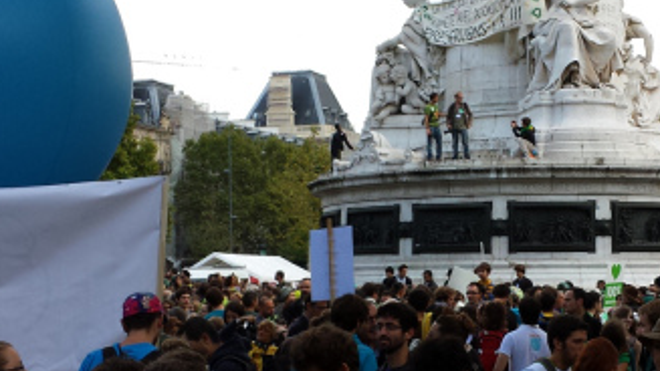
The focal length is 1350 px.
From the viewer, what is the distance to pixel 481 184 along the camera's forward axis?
2721 cm

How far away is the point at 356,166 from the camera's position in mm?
30272

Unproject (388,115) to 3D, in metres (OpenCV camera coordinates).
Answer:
(1.37, -1.63, 31.54)

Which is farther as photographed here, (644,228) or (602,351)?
(644,228)

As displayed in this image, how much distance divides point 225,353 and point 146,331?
1301 millimetres

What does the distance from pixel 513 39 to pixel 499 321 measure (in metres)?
20.3

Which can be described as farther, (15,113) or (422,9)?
(422,9)

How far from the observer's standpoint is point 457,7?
101 ft

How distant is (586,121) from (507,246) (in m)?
3.23

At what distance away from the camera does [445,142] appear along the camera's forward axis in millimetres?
30014

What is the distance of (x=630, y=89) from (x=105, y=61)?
22.6 metres

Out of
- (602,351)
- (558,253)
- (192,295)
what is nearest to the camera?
(602,351)

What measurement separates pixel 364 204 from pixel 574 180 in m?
4.92

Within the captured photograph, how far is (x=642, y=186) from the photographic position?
27.2 m

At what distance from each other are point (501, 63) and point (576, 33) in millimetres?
2535

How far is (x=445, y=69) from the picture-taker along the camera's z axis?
103ft

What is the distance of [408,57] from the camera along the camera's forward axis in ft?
104

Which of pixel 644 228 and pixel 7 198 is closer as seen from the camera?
pixel 7 198

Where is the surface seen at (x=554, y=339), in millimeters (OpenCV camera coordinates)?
(1395, 961, 8284)

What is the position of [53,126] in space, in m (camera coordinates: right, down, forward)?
(-1.65, -0.35, 8.23)

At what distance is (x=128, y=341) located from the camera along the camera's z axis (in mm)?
7241

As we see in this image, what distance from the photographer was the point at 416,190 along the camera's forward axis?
28.3 metres

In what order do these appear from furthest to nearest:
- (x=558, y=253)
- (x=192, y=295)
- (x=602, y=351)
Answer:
1. (x=558, y=253)
2. (x=192, y=295)
3. (x=602, y=351)
